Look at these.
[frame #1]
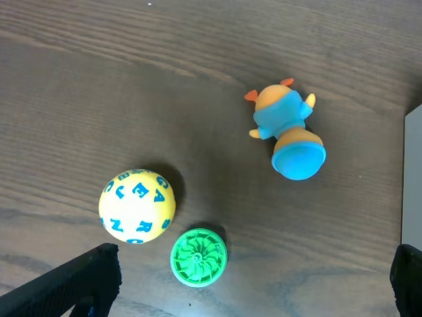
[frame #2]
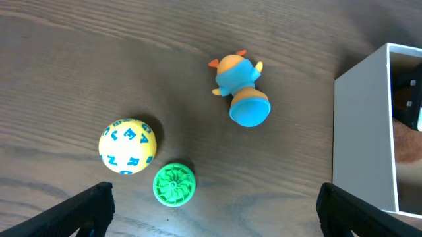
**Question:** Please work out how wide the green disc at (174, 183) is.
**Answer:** about 0.052 m

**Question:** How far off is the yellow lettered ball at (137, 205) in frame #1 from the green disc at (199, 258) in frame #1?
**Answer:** about 0.073 m

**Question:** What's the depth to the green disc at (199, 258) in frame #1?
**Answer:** about 0.258 m

